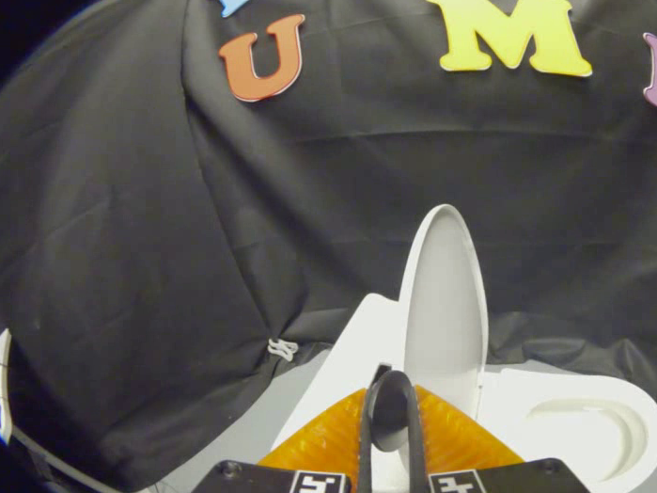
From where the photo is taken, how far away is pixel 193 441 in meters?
0.88

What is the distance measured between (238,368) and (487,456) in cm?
135.8

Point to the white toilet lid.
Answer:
[443, 305]

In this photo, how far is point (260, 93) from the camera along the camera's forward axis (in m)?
0.87

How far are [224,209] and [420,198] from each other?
0.72m

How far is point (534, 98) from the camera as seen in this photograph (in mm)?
543

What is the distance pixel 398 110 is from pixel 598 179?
605mm

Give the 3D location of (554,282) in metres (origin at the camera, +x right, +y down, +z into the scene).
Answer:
(0.751, 0.128, 0.807)

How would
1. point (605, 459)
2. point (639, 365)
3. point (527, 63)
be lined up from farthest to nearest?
point (639, 365)
point (527, 63)
point (605, 459)

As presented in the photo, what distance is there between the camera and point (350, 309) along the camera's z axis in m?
1.28

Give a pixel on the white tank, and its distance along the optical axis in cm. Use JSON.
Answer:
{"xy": [358, 342], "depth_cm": 42.3}

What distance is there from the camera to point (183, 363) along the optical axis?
1034 mm

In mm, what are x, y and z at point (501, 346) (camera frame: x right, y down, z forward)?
(709, 480, 1051)

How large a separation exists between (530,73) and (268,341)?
1.49 m

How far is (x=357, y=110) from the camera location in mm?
791

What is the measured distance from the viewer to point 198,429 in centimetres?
94.4

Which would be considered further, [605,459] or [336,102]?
[336,102]

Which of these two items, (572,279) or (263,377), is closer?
(572,279)

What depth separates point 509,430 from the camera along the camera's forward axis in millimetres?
340
